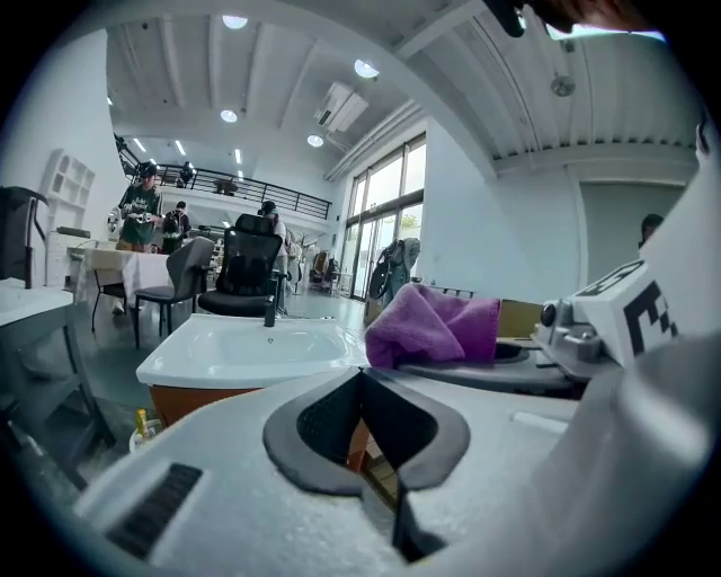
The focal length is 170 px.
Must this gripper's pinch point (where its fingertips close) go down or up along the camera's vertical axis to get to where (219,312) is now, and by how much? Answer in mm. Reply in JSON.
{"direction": "down", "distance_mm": 111}

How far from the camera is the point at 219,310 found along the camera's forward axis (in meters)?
0.843

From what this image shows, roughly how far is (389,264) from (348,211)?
448.8 cm

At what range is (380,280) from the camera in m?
1.902

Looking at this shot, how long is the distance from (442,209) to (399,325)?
3015 millimetres

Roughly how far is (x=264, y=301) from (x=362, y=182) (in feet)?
18.242

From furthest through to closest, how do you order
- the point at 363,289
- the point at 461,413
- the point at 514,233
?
1. the point at 363,289
2. the point at 514,233
3. the point at 461,413

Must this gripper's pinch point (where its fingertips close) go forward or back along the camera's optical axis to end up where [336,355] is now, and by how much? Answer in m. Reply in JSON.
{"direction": "forward", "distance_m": 0.375}

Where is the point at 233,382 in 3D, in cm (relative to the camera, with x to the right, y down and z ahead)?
(-25.0, 19.2, 26.2)

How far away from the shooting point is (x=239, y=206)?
14.407ft

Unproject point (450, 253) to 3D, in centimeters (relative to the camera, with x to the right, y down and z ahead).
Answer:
(133.4, -48.7, 236.5)

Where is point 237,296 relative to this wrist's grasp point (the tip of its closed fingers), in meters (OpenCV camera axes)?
(-0.863, 0.027, 0.914)

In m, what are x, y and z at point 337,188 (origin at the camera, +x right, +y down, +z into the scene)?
(-0.899, -3.678, 5.935)

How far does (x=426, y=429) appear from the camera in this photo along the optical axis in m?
0.054

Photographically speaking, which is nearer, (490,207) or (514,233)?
(514,233)

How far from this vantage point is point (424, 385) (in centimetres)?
7.5

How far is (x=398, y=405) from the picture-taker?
0.070m

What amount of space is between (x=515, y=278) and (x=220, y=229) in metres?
6.758

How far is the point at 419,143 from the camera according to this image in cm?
333.0

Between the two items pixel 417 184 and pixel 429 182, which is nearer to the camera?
pixel 429 182

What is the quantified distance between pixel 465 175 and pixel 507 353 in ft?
10.144

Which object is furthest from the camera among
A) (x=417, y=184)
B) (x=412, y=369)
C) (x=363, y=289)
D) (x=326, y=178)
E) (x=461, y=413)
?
(x=326, y=178)

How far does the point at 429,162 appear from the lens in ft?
8.893

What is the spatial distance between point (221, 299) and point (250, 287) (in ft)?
1.285

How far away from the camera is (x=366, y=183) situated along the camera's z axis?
16.129ft

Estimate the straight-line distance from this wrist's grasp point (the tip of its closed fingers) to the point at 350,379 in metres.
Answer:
0.023
